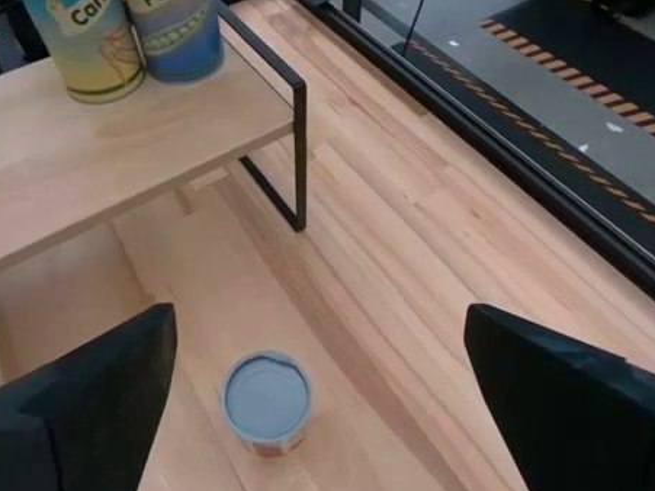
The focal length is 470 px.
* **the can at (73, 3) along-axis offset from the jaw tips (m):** 0.258
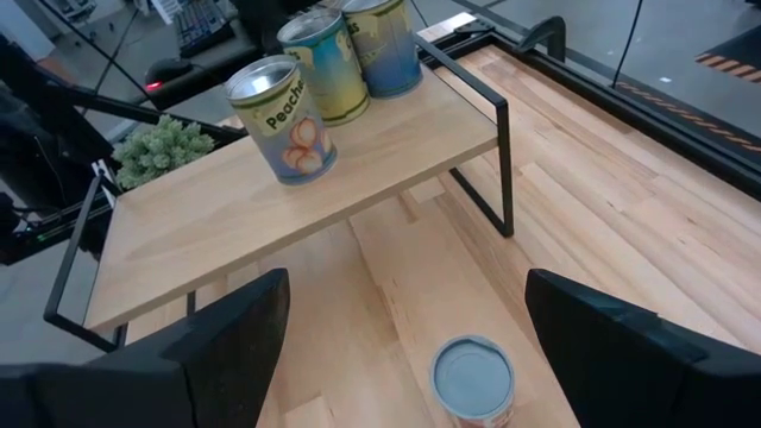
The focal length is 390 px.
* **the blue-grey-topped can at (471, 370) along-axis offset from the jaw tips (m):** 0.148
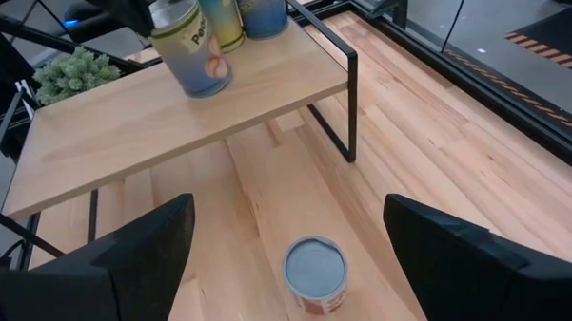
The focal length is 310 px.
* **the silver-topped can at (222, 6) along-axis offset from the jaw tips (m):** 0.332
